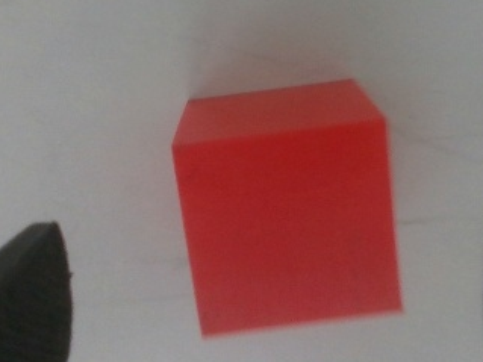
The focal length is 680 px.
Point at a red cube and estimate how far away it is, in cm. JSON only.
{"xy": [279, 150], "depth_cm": 13.5}
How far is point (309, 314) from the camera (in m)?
0.139
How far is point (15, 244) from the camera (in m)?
0.106
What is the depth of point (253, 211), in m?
0.136
